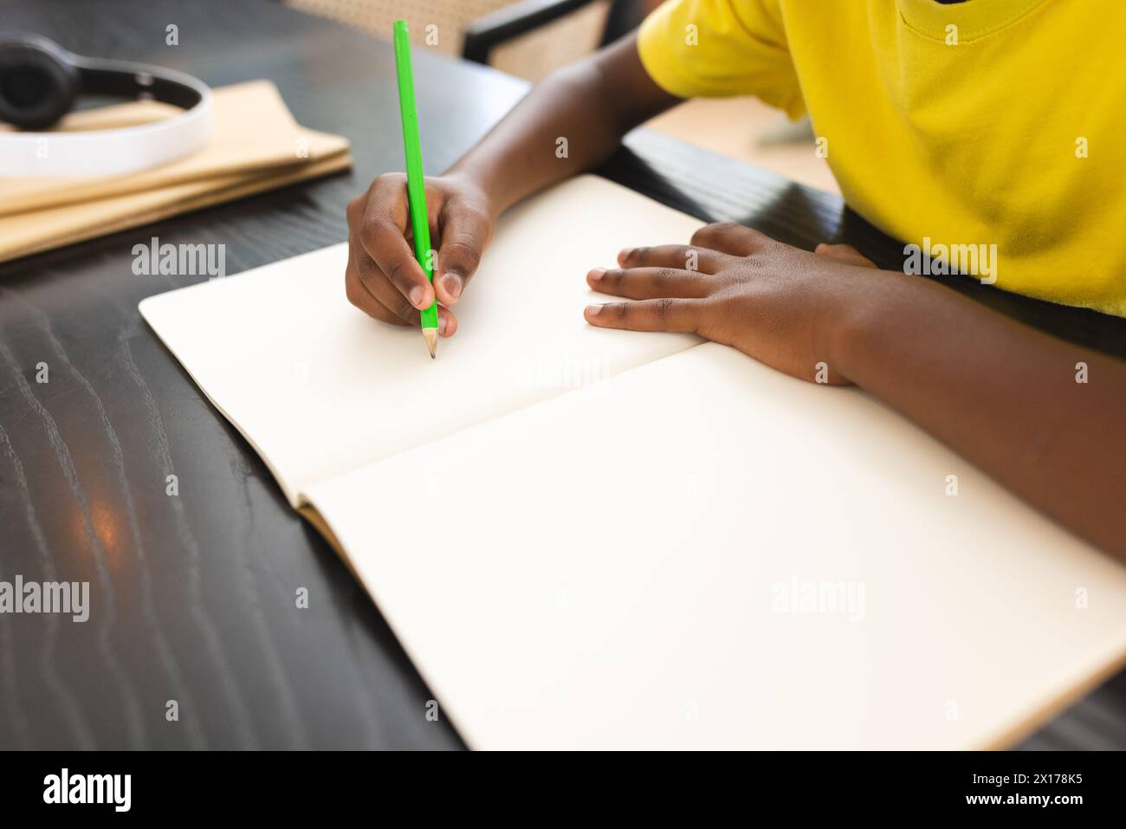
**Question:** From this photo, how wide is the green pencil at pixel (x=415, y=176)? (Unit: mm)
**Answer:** 6 millimeters.

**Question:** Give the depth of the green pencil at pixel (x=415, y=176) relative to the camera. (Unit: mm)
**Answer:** 576 millimeters.

